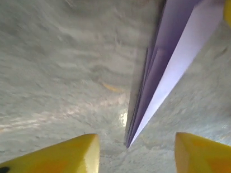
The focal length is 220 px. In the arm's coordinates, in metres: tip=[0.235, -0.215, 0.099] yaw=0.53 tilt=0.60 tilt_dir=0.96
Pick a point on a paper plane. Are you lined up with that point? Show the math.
Paper plane: at (178, 43)
Where the gripper would land if it went straight down: (75, 88)
Error right in the image ≈ 0.092 m
Error up in the image ≈ 0.030 m
Image right, in the arm's axes = (cos(yaw), sin(yaw)) = (cos(0.53), sin(0.53)) = (0.863, 0.506)
Image up, in the arm's axes = (-sin(yaw), cos(yaw)) = (-0.506, 0.863)
Move = error right × image right + error up × image up = 0.092 × (0.863, 0.506) + 0.030 × (-0.506, 0.863) = (0.064, 0.072) m
Goal = tip + move = (0.235, -0.215) + (0.064, 0.072) = (0.299, -0.143) m
Length of the move = √(0.064² + 0.072²) = 0.096 m
Lined up (within 0.02 m)? 0.096 ≥ 0.02, so no
